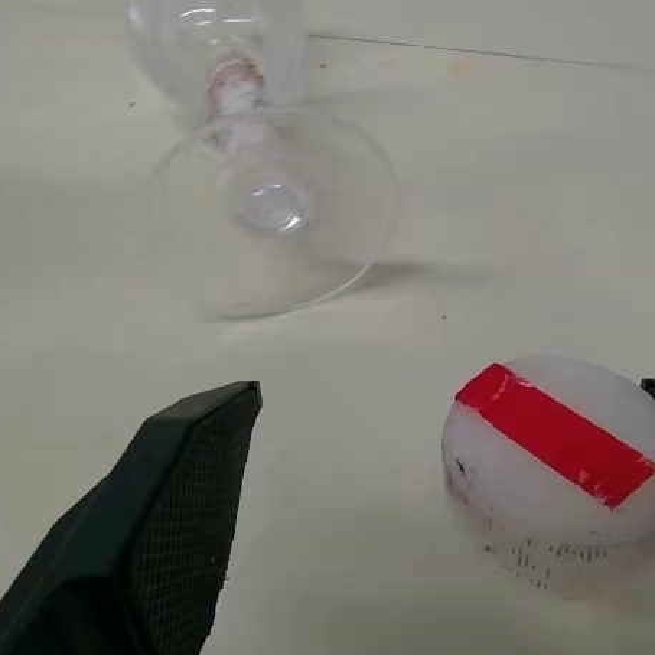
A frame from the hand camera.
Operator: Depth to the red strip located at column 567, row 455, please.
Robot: approximately 7.7 centimetres
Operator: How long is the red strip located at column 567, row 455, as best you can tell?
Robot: approximately 2.7 centimetres
